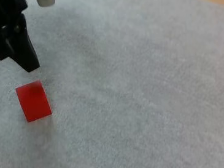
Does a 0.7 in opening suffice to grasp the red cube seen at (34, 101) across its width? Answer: No.
